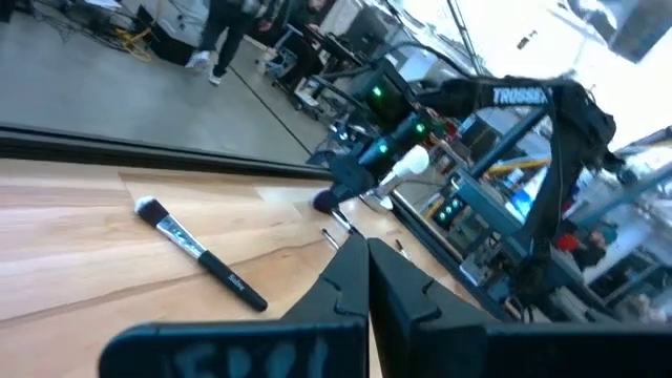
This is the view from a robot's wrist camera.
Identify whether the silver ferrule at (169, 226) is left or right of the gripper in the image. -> Easy: left.
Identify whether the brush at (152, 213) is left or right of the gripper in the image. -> Easy: left.
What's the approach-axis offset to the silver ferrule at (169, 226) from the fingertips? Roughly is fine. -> The silver ferrule at (169, 226) is 134 mm ahead.
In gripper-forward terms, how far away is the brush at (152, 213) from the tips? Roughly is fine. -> 137 mm or so.
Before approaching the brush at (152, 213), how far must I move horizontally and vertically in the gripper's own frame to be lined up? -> Move 151 mm left and 47 mm down.
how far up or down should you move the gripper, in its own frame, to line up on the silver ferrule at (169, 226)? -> The gripper should go 56 mm down.
